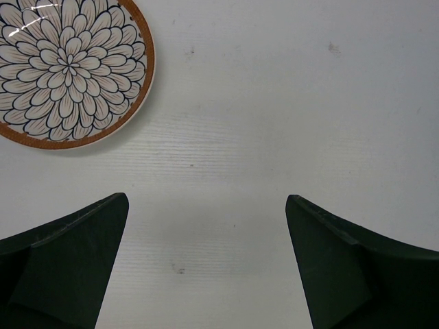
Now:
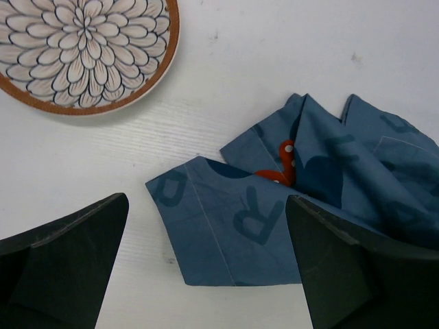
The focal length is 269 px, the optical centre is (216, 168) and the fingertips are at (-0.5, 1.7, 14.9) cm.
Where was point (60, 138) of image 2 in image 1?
[61, 171]
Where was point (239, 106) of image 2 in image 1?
[225, 114]
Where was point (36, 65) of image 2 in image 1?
[29, 107]
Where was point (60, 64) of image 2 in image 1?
[50, 102]
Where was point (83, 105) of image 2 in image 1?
[76, 137]
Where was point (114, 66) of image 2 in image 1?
[101, 95]
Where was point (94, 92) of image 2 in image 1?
[85, 123]
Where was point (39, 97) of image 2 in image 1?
[36, 136]
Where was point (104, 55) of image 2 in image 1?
[90, 87]
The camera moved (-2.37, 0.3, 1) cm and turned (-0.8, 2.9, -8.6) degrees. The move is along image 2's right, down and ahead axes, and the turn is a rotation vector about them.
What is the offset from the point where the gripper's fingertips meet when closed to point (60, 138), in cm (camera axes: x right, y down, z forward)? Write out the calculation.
Same point in image 1: (61, 171)
Lens distortion: small
Corrected for the turn = (61, 171) rotated by (0.8, -2.9, 8.6) degrees = (44, 142)
Disparity in x = 44 - 60 = -16 px
Pixels from centre = 44 - 216 = -172 px
Depth = (focal length * move right - pixels from centre * move ahead) / disparity = (269 * (-2.37) - (-172) * 1) / (-16) = (-637.53 - (-172)) / (-16) = -465.53 / (-16) = 29.1 cm
Right of the camera: about -17.1 cm
Down from the camera: about -3.3 cm
Offset = (right, down, depth) - fingertips = (-17.1, -3.3, 29.1) - (-0.5, 1.7, 14.9) = (-16.6, -5.0, 14.2) cm
Is that point where the fingertips would close? no
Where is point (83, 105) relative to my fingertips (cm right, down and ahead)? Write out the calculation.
Same point in image 1: (76, 137)
Lens distortion: small
Corrected for the turn = (76, 137) rotated by (0.8, -2.9, 8.6) degrees = (65, 110)
Disparity in x = 65 - 83 = -18 px
Pixels from centre = 65 - 216 = -151 px
Depth = (focal length * move right - pixels from centre * move ahead) / disparity = (269 * (-2.37) - (-151) * 1) / (-18) = (-637.53 - (-151)) / (-18) = -486.53 / (-18) = 27.0 cm
Right of the camera: about -13.5 cm
Down from the camera: about -6.4 cm
Offset = (right, down, depth) - fingertips = (-13.5, -6.4, 27.0) - (-0.5, 1.7, 14.9) = (-13.0, -8.1, 12.1) cm
Is that point where the fingertips would close? no
